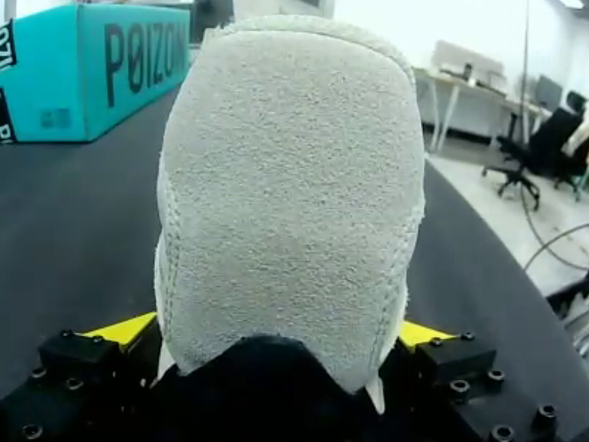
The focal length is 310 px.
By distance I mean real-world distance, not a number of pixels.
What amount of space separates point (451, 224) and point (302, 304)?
212 millimetres

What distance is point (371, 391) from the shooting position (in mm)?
81

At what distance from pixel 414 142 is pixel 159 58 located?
501 mm

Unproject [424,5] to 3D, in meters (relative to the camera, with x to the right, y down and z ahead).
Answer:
(1.416, -2.206, 2.458)

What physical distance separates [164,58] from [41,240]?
0.421 metres

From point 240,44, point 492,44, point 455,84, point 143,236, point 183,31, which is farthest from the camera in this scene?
point 492,44

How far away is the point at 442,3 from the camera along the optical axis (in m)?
2.443

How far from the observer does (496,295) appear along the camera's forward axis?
172 millimetres

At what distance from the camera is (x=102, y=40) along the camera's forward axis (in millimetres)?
255

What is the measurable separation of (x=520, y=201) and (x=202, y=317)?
2982 millimetres

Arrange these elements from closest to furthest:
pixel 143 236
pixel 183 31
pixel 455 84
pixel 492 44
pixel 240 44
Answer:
pixel 240 44 → pixel 143 236 → pixel 183 31 → pixel 455 84 → pixel 492 44

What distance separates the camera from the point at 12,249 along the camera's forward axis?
0.139 m

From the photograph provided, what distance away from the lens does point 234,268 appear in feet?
0.232

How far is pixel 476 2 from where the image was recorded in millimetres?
2418

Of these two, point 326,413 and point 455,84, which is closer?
point 326,413

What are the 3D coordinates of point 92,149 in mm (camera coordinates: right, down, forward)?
(-212, -73, 271)

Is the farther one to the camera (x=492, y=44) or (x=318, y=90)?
(x=492, y=44)

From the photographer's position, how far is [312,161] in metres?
0.067

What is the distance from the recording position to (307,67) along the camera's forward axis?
0.063m

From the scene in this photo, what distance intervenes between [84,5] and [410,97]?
0.330 m

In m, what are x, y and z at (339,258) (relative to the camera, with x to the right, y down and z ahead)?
(0.010, 0.009, 0.070)

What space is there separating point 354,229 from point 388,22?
3.319m

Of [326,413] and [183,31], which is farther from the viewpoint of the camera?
[183,31]
